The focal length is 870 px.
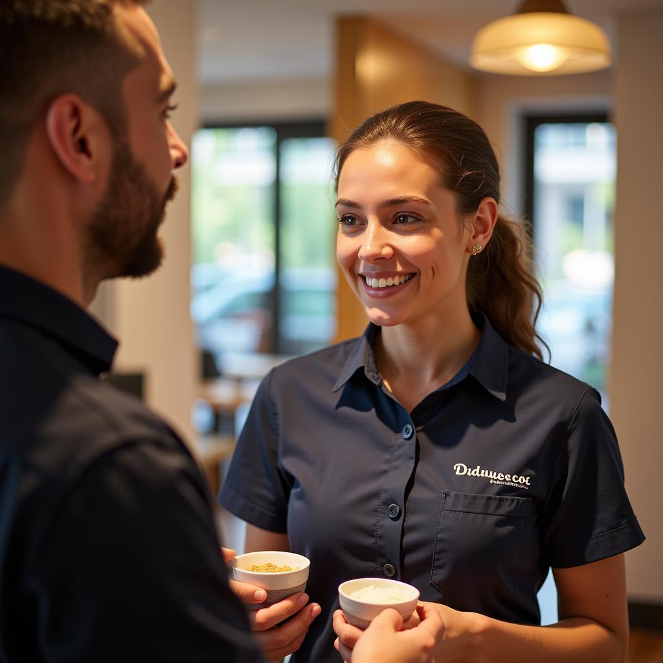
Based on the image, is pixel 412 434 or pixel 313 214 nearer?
pixel 412 434

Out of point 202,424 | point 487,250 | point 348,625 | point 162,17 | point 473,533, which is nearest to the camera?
point 348,625

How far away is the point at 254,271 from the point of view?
344 inches

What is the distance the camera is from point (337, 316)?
4.95m

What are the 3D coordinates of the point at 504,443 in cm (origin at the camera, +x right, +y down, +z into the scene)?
(29, 19, 147)

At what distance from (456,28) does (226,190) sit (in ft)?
13.0

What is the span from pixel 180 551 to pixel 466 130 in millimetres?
1129

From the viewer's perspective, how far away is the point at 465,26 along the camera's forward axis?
5.22 meters

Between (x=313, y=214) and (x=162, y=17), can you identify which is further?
(x=313, y=214)

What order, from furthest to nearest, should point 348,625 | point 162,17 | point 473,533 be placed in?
1. point 162,17
2. point 473,533
3. point 348,625

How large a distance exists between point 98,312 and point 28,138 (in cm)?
336

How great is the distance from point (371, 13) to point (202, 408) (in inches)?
164

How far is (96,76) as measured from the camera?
2.70 feet

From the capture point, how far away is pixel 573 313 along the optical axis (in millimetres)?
7219

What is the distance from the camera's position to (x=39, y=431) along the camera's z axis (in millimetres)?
726

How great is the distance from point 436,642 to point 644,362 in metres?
3.62

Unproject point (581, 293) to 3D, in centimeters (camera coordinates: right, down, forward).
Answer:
(207, -31, 720)

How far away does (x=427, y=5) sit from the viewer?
477 cm

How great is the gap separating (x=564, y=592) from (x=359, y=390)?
1.64ft

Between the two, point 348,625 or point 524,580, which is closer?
point 348,625

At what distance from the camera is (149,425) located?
30.1 inches

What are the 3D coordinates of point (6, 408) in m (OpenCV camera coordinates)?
(-0.28, 0.07, 0.74)

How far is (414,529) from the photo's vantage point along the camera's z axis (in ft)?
4.67
